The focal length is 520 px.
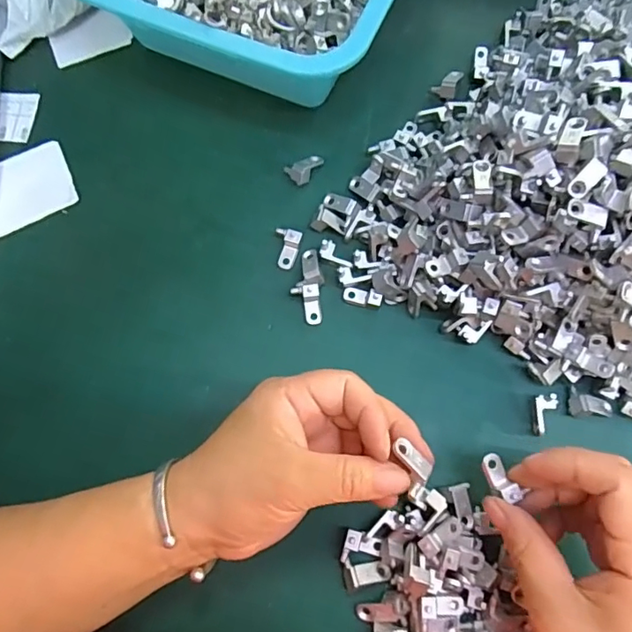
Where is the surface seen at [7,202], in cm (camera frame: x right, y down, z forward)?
(-20.2, -7.4, 33.8)

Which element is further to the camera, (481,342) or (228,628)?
(481,342)

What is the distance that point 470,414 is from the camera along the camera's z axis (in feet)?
0.99

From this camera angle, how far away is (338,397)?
248mm

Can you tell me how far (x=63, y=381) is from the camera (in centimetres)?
30.5

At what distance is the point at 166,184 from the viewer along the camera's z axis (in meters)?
0.34

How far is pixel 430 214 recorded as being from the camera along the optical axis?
307mm

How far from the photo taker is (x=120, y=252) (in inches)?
12.79

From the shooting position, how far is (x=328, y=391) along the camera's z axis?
0.814 ft

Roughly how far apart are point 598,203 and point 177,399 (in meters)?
0.25

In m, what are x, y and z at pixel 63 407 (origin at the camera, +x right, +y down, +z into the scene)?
(-0.148, 0.054, 0.303)

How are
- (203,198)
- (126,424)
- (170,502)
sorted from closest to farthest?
(170,502), (126,424), (203,198)

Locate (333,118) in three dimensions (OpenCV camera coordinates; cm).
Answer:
(1.2, -13.5, 35.2)

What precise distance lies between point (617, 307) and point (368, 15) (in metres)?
0.21

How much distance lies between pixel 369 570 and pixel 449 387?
0.363 feet

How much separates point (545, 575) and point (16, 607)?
228 mm

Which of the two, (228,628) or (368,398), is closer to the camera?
(368,398)

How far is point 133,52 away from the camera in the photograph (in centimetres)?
37.0

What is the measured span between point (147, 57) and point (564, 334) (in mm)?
334

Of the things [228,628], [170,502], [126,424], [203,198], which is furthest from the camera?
[203,198]

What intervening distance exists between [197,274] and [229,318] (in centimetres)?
3.5

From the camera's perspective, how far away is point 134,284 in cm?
31.9

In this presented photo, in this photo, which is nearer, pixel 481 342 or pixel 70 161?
pixel 481 342
